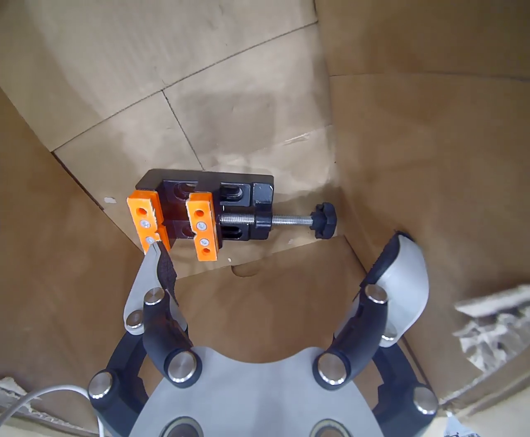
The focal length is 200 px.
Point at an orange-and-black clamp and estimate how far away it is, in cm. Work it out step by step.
Position in the image: (210, 208)
Opposite edges: (130, 211), (336, 224)
Apparent span = √((336 − 130)² + (224 − 211)²) = 206 px
Actual span ≈ 15.7 cm
Distance from the camera = focal length × actual span ÷ apparent span = 200 × 15.7 ÷ 206 = 15.2 cm
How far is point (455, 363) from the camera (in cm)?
8.1
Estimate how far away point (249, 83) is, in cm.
13.7
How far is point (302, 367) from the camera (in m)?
0.060
